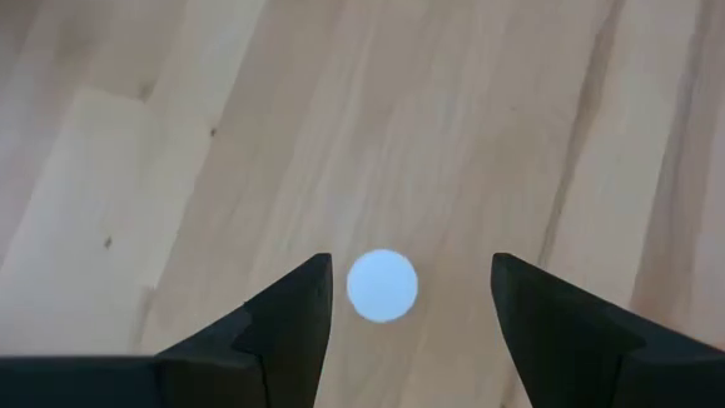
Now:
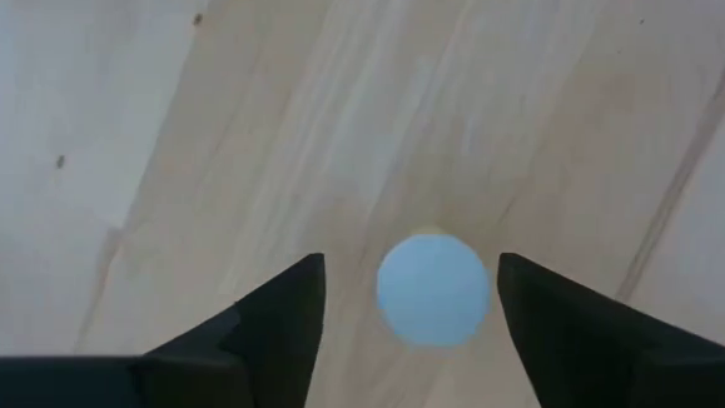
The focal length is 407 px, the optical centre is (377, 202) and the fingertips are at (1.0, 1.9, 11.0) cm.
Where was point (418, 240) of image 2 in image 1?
[372, 257]
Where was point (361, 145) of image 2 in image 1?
[333, 209]
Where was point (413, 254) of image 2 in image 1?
[374, 270]
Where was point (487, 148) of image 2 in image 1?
[422, 198]
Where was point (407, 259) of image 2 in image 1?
[370, 274]
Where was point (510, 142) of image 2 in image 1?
[437, 192]
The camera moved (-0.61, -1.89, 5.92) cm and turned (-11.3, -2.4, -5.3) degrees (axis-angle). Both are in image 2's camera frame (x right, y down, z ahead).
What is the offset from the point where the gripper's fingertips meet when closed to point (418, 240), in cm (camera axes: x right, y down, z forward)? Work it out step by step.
Same point in image 1: (372, 257)
Lens distortion: small
Without the rotation = (372, 257) rotated by (11.3, 2.4, 5.3) degrees = (388, 177)
Parallax in y = 177 − 240 = -63 px
Pixels from centre = 177 − 202 = -25 px
Depth = (focal length × move down − pixels from centre × move ahead) / parallax = (407 × (-1.89) − (-25) × 5.92) / (-63) = (-769.23 − (-148)) / (-63) = -621.23 / (-63) = 9.9 cm
Right of the camera = (x − centre x) × depth / focal length = (418 − 377) × 9.9 / 407 = 1.0 cm
Down from the camera = (y − centre y) × depth / focal length = (240 − 202) × 9.9 / 407 = 0.9 cm
Offset = (right, down, depth) − fingertips = (1.0, 0.9, 9.9) − (1.0, 1.9, 11.0) = (0.0, -1.0, -1.1) cm
Is that point where the fingertips would close? maybe
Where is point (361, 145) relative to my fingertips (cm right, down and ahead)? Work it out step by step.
Same point in image 1: (333, 209)
Lens distortion: small
Without the rotation = (333, 209) rotated by (11.3, 2.4, 5.3) degrees = (353, 125)
Parallax in y = 125 − 145 = -20 px
Pixels from centre = 125 − 202 = -77 px
Depth = (focal length × move down − pixels from centre × move ahead) / parallax = (407 × (-1.89) − (-77) × 5.92) / (-20) = (-769.23 − (-455.84)) / (-20) = -313.39 / (-20) = 15.7 cm
Right of the camera = (x − centre x) × depth / focal length = (361 − 377) × 15.7 / 407 = -0.6 cm
Down from the camera = (y − centre y) × depth / focal length = (145 − 202) × 15.7 / 407 = -2.2 cm
Offset = (right, down, depth) − fingertips = (-0.6, -2.2, 15.7) − (1.0, 1.9, 11.0) = (-1.6, -4.1, 4.7) cm
Is that point where the fingertips would close? no
